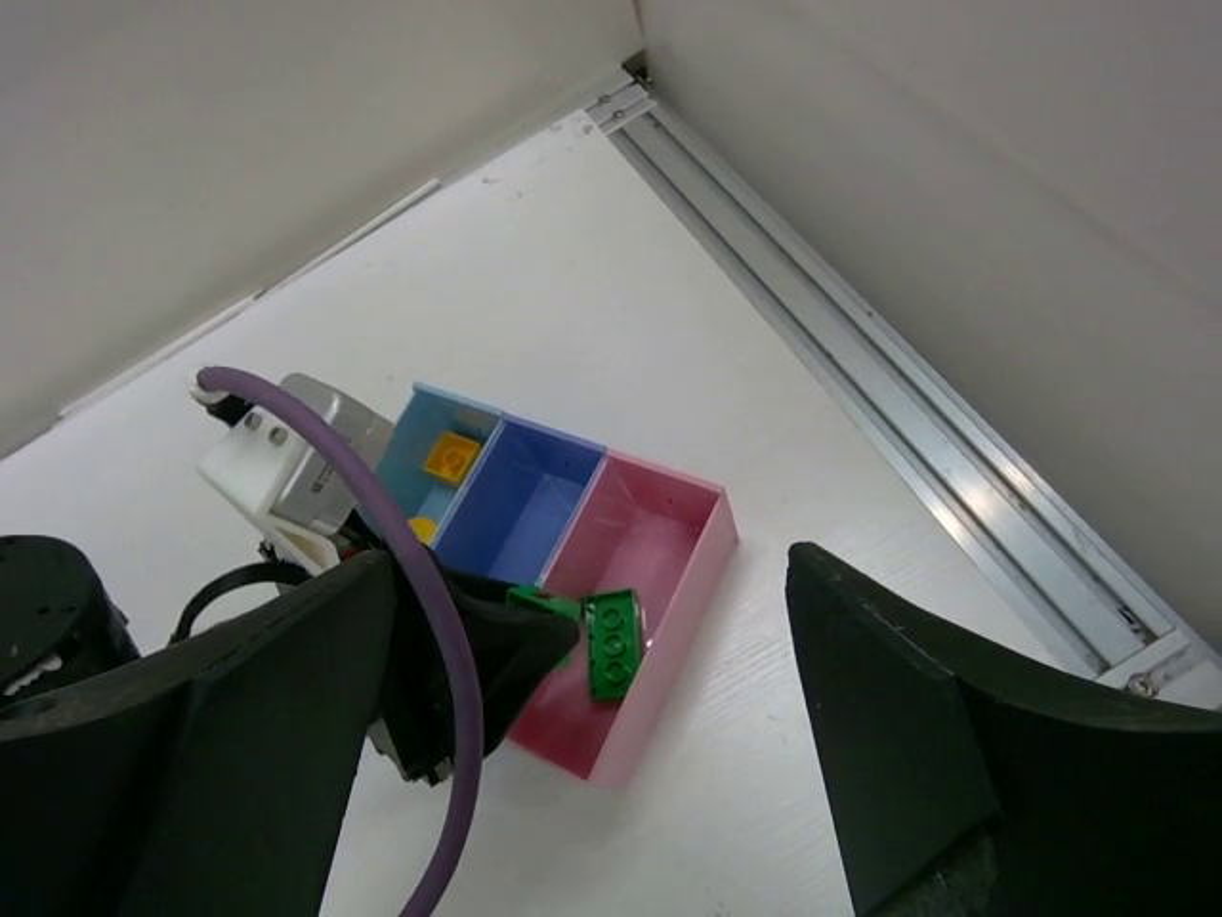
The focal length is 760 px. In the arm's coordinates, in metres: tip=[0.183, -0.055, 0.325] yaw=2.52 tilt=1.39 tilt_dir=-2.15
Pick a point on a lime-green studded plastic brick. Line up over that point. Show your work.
Lime-green studded plastic brick: pixel (613, 612)
Where the gripper would land: (764, 766)
Gap right in the picture ≈ -0.079 m
Gap up in the picture ≈ 0.090 m
Picture right, in the arm's axes = (cos(yaw), sin(yaw)) = (cos(2.52), sin(2.52)) = (-0.813, 0.582)
Picture up, in the arm's axes = (-sin(yaw), cos(yaw)) = (-0.582, -0.813)
Move = gap right * picture right + gap up * picture up = -0.079 * (-0.813, 0.582) + 0.090 * (-0.582, -0.813) = (0.012, -0.119) m
Target = tip + move = (0.183, -0.055) + (0.012, -0.119) = (0.195, -0.174) m
Length of the move = sqrt(0.012^2 + (-0.119)^2) = 0.120 m
Lined up to begin with (within 0.02 m)? 0.120 >= 0.02, so no
